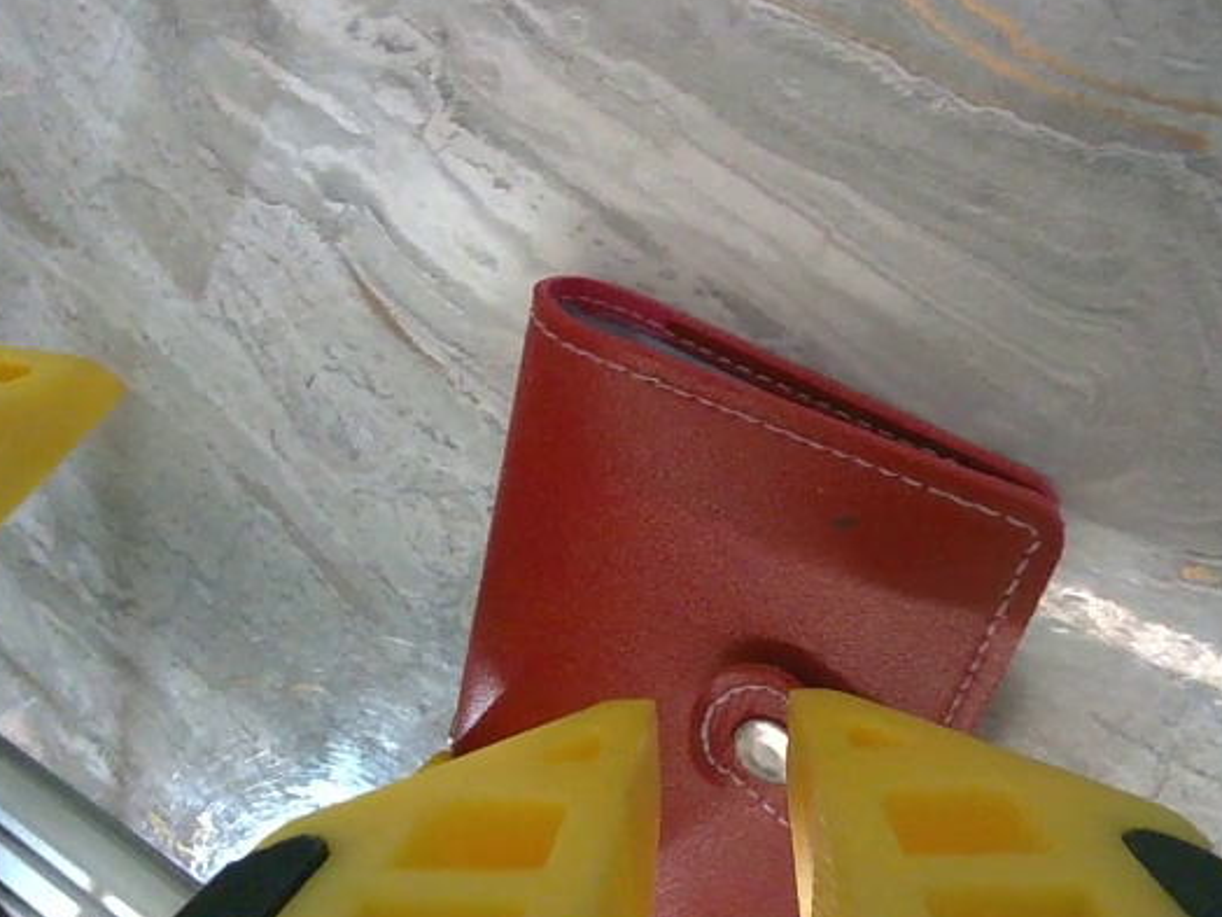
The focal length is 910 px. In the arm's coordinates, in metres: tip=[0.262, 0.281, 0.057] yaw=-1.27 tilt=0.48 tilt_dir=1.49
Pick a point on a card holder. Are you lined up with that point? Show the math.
Card holder: pixel (761, 533)
Where the gripper would land: (809, 624)
Offset right in the image ≈ -0.006 m
Offset up in the image ≈ 0.012 m
Image right, in the arm's axes = (cos(yaw), sin(yaw)) = (cos(-1.27), sin(-1.27)) = (0.296, -0.955)
Image up, in the arm's axes = (-sin(yaw), cos(yaw)) = (0.955, 0.296)
Move = offset right * image right + offset up * image up = -0.006 * (0.296, -0.955) + 0.012 * (0.955, 0.296) = (0.010, 0.009) m
New position = tip + move = (0.262, 0.281) + (0.010, 0.009) = (0.272, 0.290) m
Distance to move = sqrt(0.010^2 + 0.009^2) = 0.013 m
Lined up (within 0.02 m)? 0.013 < 0.02, so yes
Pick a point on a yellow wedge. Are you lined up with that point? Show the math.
Yellow wedge: pixel (15, 428)
Where the gripper would land: (809, 624)
Offset right in the image ≈ -0.146 m
Offset up in the image ≈ 0.013 m
Image right, in the arm's axes = (cos(yaw), sin(yaw)) = (cos(-1.27), sin(-1.27)) = (0.296, -0.955)
Image up, in the arm's axes = (-sin(yaw), cos(yaw)) = (0.955, 0.296)
Move = offset right * image right + offset up * image up = -0.146 * (0.296, -0.955) + 0.013 * (0.955, 0.296) = (-0.031, 0.143) m
New position = tip + move = (0.262, 0.281) + (-0.031, 0.143) = (0.231, 0.424) m
Distance to move = sqrt((-0.031)^2 + 0.143^2) = 0.146 m
Lined up (within 0.02 m)? 0.146 >= 0.02, so no
